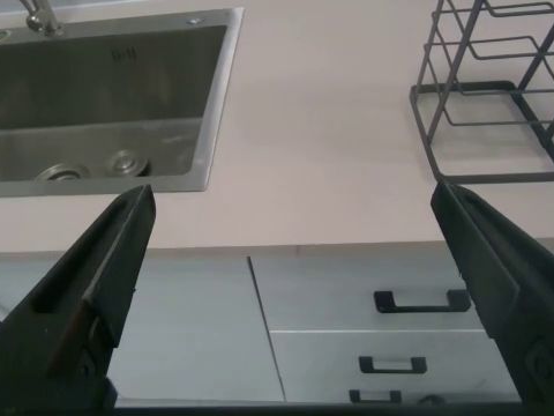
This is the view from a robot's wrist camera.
Of the sink @ x=73, y=94 and the rack @ x=500, y=175, the camera is farther from the sink.
Seen from the camera, point x=80, y=299 lies at a depth of 77 mm.
Relative to the camera, point x=426, y=206 sits at a depth of 304 mm.
